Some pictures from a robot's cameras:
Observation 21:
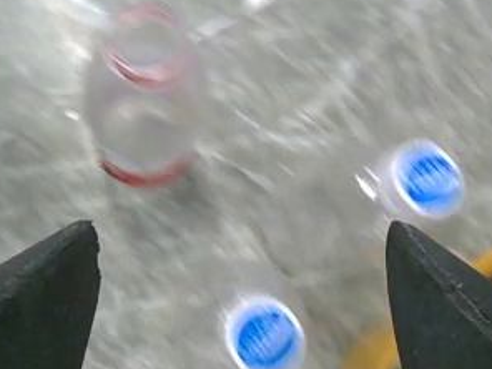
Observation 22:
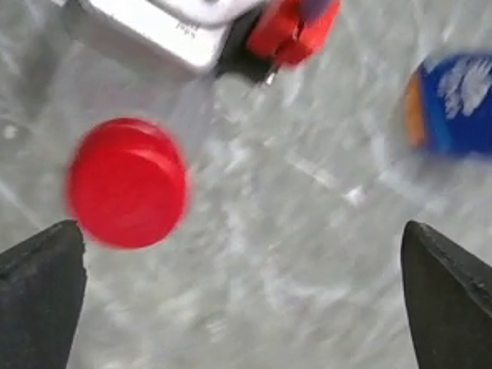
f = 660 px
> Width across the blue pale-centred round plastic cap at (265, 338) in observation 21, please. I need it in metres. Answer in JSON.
{"result_m": 0.033}
